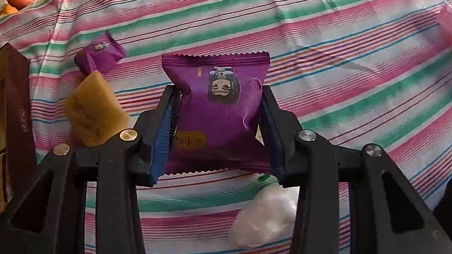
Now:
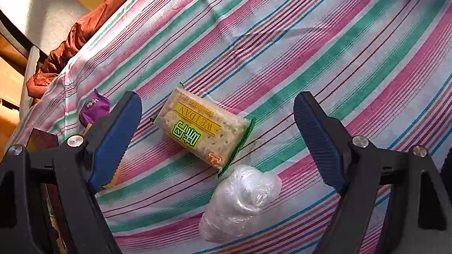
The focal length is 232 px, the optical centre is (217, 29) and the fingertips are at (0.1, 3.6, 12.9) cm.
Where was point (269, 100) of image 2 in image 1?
[320, 117]
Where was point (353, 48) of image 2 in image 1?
[395, 99]
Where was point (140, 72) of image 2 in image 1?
[174, 35]
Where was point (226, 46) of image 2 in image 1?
[287, 50]
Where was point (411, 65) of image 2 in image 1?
[428, 129]
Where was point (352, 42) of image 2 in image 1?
[395, 94]
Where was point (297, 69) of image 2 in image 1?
[349, 98]
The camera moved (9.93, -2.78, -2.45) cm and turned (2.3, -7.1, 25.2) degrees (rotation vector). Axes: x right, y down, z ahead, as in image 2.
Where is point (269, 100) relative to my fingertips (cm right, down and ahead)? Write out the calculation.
Match in image 1: (320, 117)
Lens distortion: too large to triangulate
Depth ≈ 19.7 cm
Right of the camera ≈ 4.7 cm
Down from the camera ≈ 6.3 cm
From the fingertips = (right, down, depth) - fingertips = (4.7, 6.3, 19.7) - (0.1, 3.6, 12.9) = (4.6, 2.7, 6.8) cm
Between the fingers? no
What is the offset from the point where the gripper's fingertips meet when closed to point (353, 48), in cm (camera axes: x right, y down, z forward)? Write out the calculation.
Match in image 1: (395, 99)
Lens distortion: too large to triangulate
Depth ≈ 17.7 cm
Right of the camera ≈ 12.0 cm
Down from the camera ≈ 1.7 cm
From the fingertips = (right, down, depth) - fingertips = (12.0, 1.7, 17.7) - (0.1, 3.6, 12.9) = (11.9, -1.9, 4.8) cm
Between the fingers? no
